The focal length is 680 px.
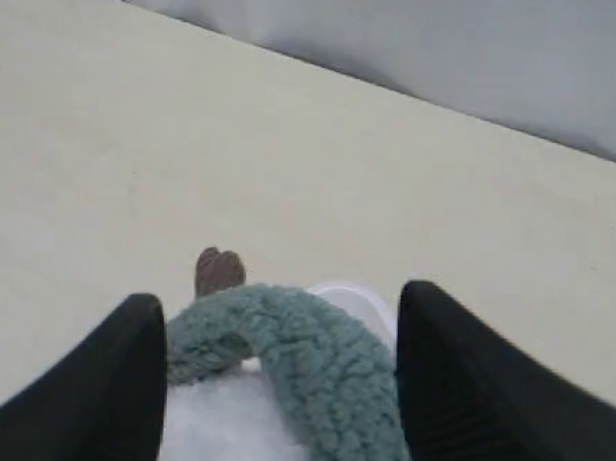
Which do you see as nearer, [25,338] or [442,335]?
[442,335]

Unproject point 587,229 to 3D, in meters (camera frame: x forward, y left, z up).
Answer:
(0.437, -0.169, 0.001)

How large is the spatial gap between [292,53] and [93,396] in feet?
1.554

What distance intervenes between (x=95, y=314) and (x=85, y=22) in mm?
269

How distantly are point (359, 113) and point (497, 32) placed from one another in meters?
0.106

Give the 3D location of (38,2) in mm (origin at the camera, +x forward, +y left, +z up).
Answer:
(560, 230, 195)

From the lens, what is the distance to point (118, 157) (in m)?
0.467

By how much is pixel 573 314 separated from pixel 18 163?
1.206ft

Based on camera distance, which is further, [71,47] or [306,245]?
[71,47]

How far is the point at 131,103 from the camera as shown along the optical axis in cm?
49.4

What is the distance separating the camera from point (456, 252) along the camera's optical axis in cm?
42.6

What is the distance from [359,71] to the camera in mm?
512

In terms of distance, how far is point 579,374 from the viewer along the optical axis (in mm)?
389

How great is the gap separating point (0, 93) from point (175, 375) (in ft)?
1.266

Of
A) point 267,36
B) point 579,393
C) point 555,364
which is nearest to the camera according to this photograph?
point 579,393

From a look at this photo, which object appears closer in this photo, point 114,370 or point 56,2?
point 114,370

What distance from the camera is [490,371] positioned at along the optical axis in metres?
0.089

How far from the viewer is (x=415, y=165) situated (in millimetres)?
461

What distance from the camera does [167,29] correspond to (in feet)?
1.767

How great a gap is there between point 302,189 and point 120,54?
0.196 metres

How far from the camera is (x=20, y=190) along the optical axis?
0.452 m

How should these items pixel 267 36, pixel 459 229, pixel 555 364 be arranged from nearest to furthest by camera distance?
1. pixel 555 364
2. pixel 459 229
3. pixel 267 36

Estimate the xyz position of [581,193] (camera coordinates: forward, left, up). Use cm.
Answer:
(45.1, -17.2, 2.4)
